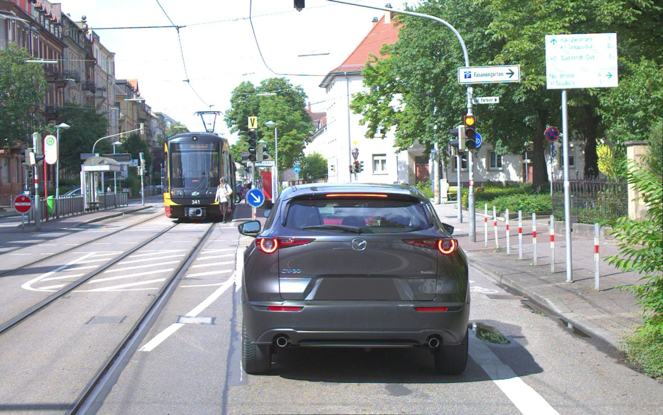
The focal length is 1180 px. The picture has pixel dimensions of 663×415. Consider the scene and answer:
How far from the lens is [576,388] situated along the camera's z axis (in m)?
9.19

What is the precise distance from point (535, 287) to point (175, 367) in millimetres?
8535

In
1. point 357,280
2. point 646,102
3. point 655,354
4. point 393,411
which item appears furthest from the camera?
point 646,102

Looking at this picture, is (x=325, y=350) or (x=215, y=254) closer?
(x=325, y=350)

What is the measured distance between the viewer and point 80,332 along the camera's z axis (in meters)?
12.1

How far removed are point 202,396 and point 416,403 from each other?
1.54m

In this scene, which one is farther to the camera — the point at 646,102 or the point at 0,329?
the point at 646,102

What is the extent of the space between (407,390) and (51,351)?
12.2 feet

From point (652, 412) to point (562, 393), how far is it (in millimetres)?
884

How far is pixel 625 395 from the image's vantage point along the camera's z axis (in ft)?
29.3

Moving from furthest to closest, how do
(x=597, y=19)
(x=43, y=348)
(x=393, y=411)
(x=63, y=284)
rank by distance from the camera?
(x=597, y=19) → (x=63, y=284) → (x=43, y=348) → (x=393, y=411)

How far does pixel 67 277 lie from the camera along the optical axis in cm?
1931

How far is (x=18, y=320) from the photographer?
43.7ft

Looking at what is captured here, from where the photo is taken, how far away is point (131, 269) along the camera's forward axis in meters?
20.9

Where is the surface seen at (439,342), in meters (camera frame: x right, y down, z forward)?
(0.83, 1.04, 8.91)

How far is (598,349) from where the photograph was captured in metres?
11.5

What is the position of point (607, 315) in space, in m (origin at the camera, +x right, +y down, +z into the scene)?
(3.29, 1.31, 13.99)

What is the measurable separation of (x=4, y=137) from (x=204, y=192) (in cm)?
3324

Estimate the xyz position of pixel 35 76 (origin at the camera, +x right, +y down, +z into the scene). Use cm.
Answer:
(-1795, -767, 7226)

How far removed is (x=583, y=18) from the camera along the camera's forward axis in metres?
34.7

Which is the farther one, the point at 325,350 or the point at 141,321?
the point at 141,321

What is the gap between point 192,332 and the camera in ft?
40.0

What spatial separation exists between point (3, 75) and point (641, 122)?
2080 inches
